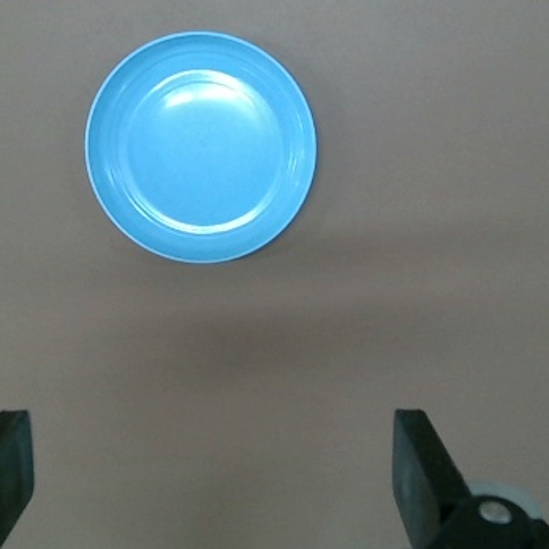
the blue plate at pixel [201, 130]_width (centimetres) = 19.6
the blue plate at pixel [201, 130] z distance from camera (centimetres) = 53.9
